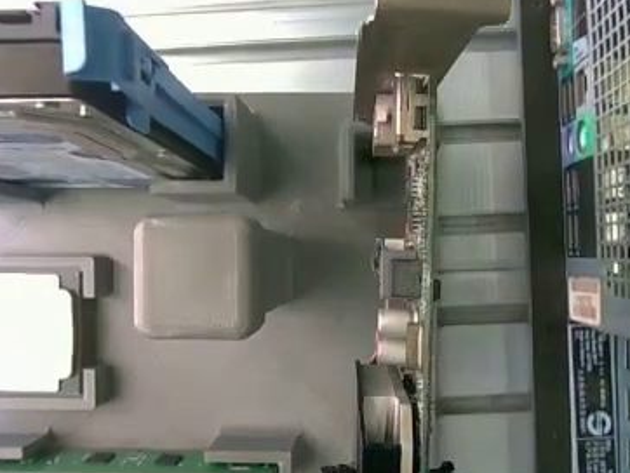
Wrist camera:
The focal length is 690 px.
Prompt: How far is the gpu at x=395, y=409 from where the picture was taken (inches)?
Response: 5.4 in

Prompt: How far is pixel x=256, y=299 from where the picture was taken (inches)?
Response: 6.4 in

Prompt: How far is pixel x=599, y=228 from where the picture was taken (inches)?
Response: 9.3 in

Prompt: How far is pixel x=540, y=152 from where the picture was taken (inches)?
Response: 11.0 in

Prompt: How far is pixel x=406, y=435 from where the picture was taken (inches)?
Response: 5.3 in

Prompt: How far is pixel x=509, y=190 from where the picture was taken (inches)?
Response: 11.7 in

